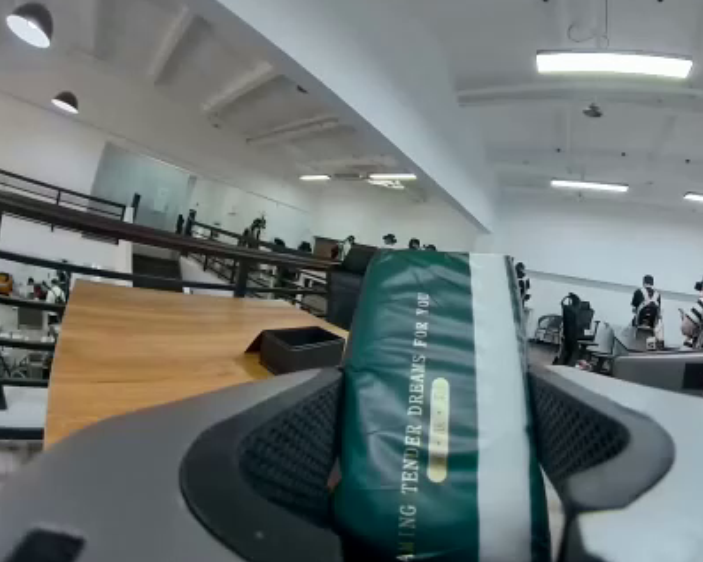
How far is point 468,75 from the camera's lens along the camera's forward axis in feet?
8.105

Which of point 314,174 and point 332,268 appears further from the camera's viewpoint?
point 314,174

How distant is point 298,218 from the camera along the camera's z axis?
758.2 cm

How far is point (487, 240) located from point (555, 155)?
2207 mm

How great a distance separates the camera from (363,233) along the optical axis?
6.910 metres

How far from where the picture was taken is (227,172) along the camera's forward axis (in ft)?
21.660

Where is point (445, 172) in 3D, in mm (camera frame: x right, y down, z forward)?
(1123, -1351, 2999)

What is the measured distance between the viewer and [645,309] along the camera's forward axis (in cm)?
241.8

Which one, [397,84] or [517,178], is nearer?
[397,84]

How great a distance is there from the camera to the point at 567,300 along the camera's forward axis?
205.7 centimetres

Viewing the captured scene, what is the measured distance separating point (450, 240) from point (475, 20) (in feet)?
14.426

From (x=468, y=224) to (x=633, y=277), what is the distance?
359.0 cm

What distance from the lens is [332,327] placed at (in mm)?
1283

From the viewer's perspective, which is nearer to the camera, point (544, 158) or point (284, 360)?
point (284, 360)

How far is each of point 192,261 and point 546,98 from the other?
7279mm

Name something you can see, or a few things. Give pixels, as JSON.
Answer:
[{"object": "packet", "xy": [424, 374]}]

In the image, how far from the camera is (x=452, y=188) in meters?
3.207

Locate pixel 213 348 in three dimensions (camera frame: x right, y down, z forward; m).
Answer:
(-0.404, 0.198, 0.790)
